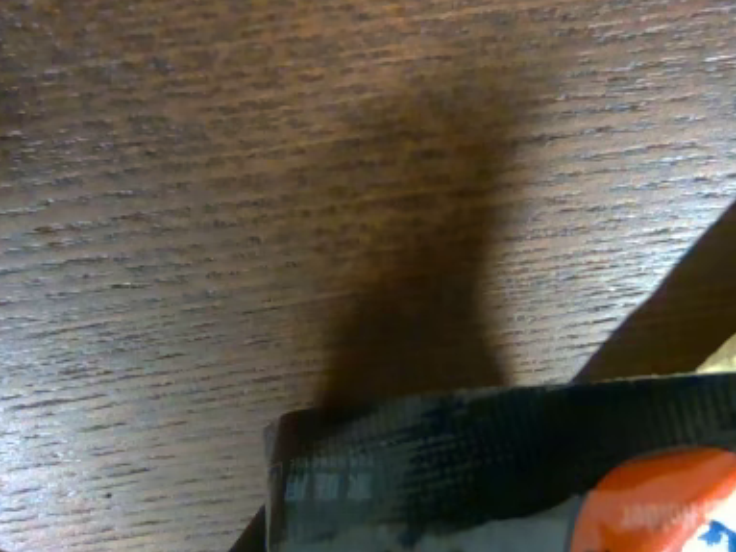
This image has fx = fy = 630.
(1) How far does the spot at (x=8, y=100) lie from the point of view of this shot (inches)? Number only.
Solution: 2.7
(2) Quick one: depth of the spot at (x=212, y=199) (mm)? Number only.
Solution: 74
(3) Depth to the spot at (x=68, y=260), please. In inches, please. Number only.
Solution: 3.0
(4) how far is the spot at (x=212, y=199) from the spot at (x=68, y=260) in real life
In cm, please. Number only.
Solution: 1.9
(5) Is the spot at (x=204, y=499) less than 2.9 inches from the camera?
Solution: nope
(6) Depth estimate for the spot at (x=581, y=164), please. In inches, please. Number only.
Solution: 2.8
